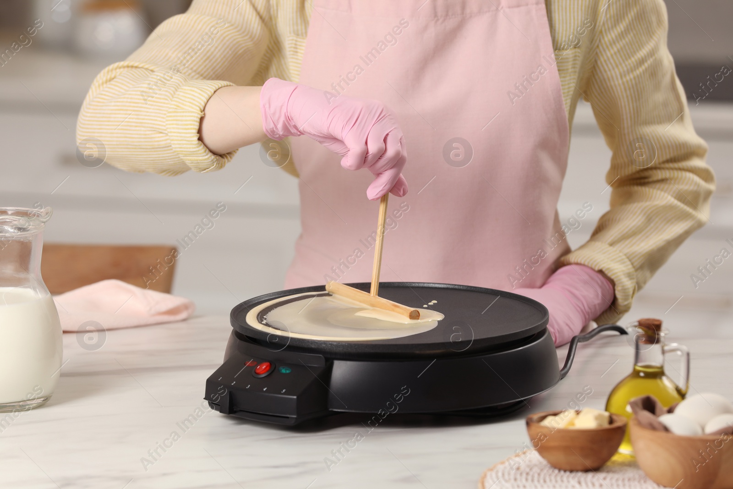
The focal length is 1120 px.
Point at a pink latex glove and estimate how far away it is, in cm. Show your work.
Position in the image: (340, 129)
Edges: (262, 89), (403, 165)
Apparent span = √((403 - 262)² + (165 - 89)²) = 160 px
True span ≈ 17.5 cm
Distance from the camera = focal length · true span / apparent span = 1120 · 17.5 / 160 = 122.5 cm
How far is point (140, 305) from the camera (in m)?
1.45
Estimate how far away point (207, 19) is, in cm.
146.4
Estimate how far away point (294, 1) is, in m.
1.48
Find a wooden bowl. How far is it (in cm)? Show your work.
Position in the image: (575, 443)
Edges: (529, 438), (620, 444)
Apparent span = √((620 - 529)² + (444 - 438)²) = 91 px
True span ≈ 7.3 cm
Distance from the camera = focal length · true span / apparent span = 1120 · 7.3 / 91 = 89.8 cm
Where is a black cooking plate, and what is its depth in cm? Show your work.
Position in the image: (449, 335)
Edges: (233, 326), (548, 317)
Apparent span = √((548 - 233)² + (326 - 317)²) = 315 px
True span ≈ 30.8 cm
Distance from the camera = focal length · true span / apparent span = 1120 · 30.8 / 315 = 109.5 cm
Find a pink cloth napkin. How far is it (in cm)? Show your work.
Position in the image: (119, 306)
Edges: (57, 305), (194, 306)
Apparent span = √((194 - 57)² + (306 - 305)²) = 137 px
True span ≈ 17.8 cm
Distance from the camera = focal length · true span / apparent span = 1120 · 17.8 / 137 = 145.5 cm
